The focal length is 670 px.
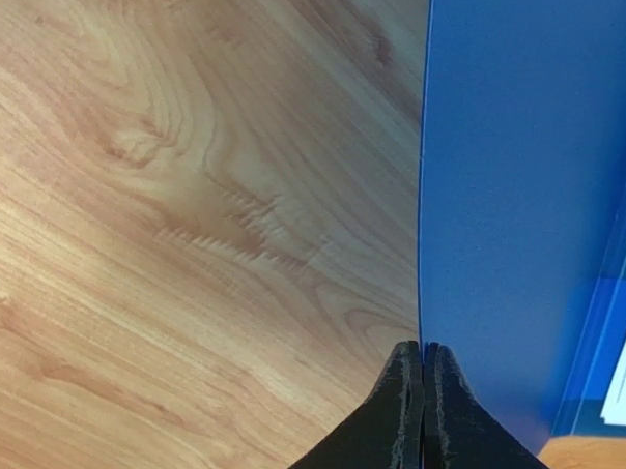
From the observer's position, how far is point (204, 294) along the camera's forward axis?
284 mm

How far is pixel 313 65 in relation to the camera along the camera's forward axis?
0.27 meters

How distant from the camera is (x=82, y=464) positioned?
290mm

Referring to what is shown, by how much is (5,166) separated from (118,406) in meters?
0.10

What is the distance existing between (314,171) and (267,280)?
50 mm

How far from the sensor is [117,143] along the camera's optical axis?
0.26m

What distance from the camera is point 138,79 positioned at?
0.843ft

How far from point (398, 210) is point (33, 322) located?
150 millimetres

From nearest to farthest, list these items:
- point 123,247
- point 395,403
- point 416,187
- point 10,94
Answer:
point 395,403
point 10,94
point 123,247
point 416,187

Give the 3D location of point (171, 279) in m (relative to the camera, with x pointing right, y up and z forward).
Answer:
(-0.054, -0.018, 0.279)

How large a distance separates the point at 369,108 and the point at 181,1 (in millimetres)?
80

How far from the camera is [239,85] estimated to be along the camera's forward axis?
0.27 m

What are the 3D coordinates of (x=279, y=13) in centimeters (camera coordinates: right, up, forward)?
(-1.1, 8.2, 26.2)

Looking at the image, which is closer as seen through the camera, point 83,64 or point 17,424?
point 83,64

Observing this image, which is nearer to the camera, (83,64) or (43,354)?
(83,64)

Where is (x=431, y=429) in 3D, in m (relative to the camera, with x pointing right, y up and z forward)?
(0.017, -0.028, 0.092)

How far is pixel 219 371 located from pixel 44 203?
9.5cm

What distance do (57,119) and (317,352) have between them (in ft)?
0.45

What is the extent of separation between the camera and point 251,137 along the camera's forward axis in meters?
0.27

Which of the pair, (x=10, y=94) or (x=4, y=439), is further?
(x=4, y=439)

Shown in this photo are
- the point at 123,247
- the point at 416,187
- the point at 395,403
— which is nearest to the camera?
the point at 395,403

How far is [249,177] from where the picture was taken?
275mm

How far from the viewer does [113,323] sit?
0.28m
